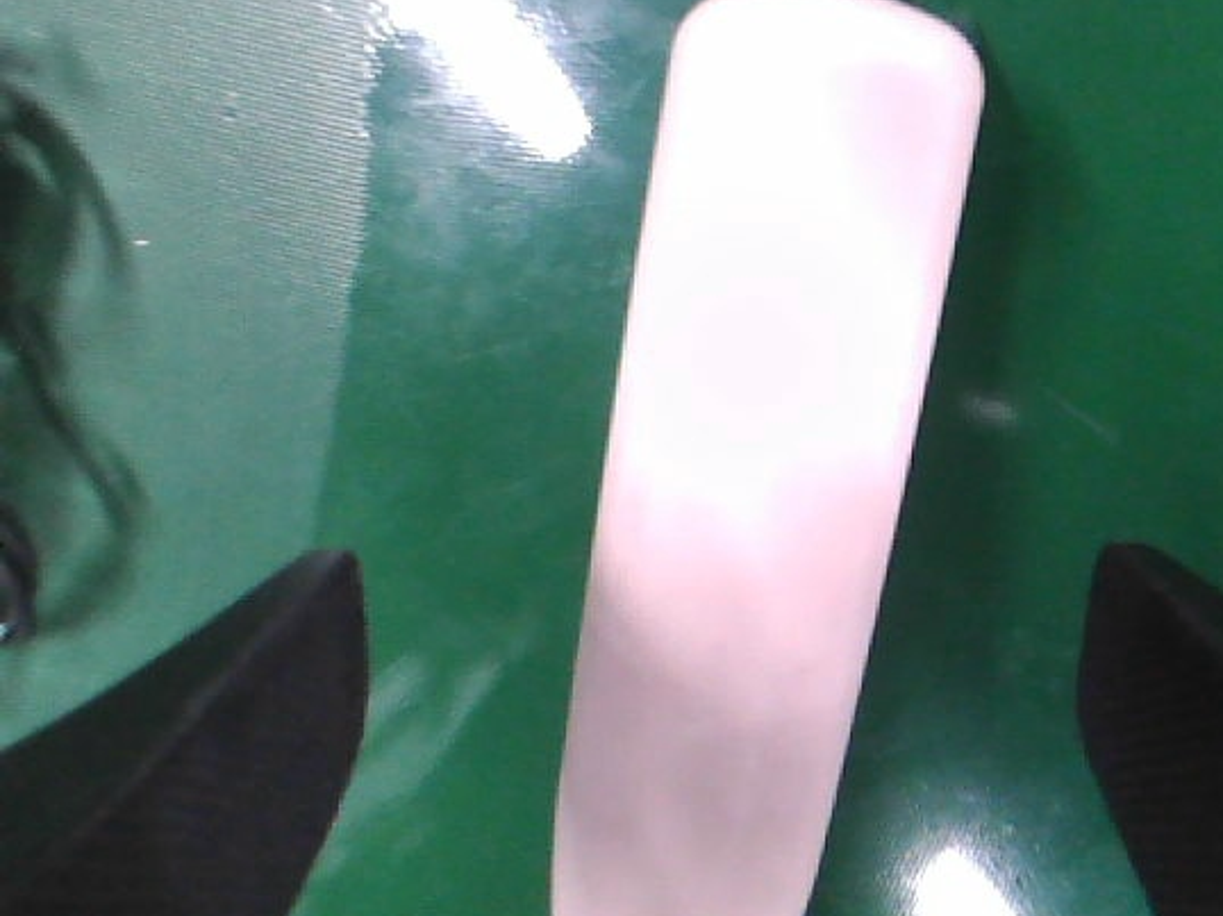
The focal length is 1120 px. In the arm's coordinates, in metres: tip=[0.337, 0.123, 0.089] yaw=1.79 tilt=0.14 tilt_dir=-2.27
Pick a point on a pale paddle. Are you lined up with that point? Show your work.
Pale paddle: at (774, 412)
Spot straight below the gripper: (741, 537)
Error right in the picture ~ 0.004 m
Error up in the picture ~ 0.017 m
Picture right, in the arm's axes = (cos(yaw), sin(yaw)) = (cos(1.79), sin(1.79)) = (-0.217, 0.976)
Picture up, in the arm's axes = (-sin(yaw), cos(yaw)) = (-0.976, -0.217)
Move = error right * picture right + error up * picture up = 0.004 * (-0.217, 0.976) + 0.017 * (-0.976, -0.217) = (-0.017, 0.000) m
Target = tip + move = (0.337, 0.123) + (-0.017, 0.000) = (0.320, 0.123) m
Length of the move = sqrt((-0.017)**2 + 0.000**2) = 0.017 m
Lined up (within 0.02 m)? 0.017 < 0.02, so yes
